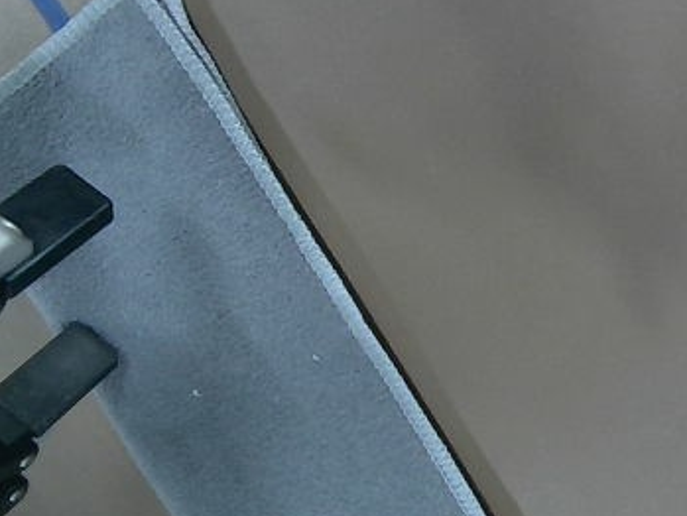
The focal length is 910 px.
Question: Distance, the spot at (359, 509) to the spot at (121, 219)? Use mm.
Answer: Roughly 132 millimetres

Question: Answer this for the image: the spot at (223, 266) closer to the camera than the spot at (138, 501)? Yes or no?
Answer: Yes

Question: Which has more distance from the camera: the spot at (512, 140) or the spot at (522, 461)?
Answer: The spot at (522, 461)

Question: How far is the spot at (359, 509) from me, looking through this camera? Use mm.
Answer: Roughly 324 millimetres

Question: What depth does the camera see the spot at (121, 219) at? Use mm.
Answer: Roughly 329 millimetres

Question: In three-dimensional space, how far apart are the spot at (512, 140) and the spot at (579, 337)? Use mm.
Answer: Roughly 60 millimetres

